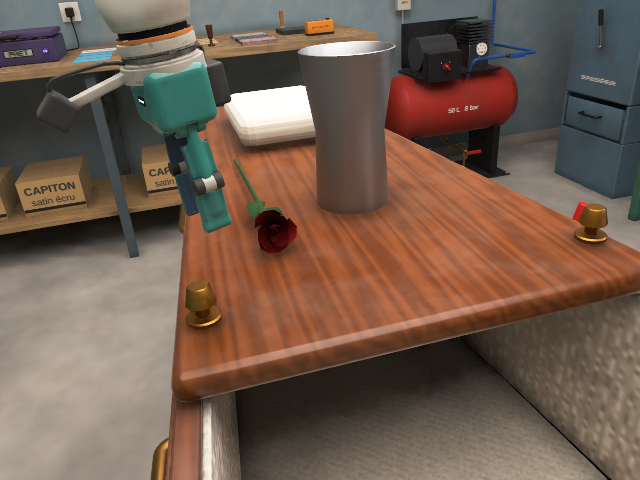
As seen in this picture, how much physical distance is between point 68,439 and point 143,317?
0.58 metres

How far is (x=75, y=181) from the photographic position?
2391 mm

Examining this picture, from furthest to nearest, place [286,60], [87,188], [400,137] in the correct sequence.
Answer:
[286,60]
[87,188]
[400,137]

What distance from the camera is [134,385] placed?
1.68 meters

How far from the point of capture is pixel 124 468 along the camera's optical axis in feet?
4.59

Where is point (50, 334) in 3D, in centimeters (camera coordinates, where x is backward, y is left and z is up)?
(-196.3, 98.2, -34.4)

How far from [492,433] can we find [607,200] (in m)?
2.33

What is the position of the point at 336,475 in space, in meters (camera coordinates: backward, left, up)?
(-0.689, -0.021, -0.301)

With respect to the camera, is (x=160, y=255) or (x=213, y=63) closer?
(x=213, y=63)

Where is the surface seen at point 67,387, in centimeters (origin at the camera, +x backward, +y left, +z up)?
(-169.7, 79.5, -46.4)

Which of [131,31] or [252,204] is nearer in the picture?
[131,31]

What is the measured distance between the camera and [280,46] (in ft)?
7.34

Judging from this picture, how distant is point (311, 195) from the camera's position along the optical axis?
0.77m

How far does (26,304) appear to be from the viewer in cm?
216.2

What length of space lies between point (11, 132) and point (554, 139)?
3.23 metres

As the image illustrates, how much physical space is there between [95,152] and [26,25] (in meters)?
0.65

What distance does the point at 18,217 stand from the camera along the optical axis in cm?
240.1

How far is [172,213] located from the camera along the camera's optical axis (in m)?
2.90

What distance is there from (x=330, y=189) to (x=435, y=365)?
14.00 inches

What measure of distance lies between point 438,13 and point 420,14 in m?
0.11

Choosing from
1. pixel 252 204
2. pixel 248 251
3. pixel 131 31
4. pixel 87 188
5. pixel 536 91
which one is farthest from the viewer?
pixel 536 91

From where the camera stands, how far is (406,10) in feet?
9.74

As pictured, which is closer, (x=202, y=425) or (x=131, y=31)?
(x=131, y=31)
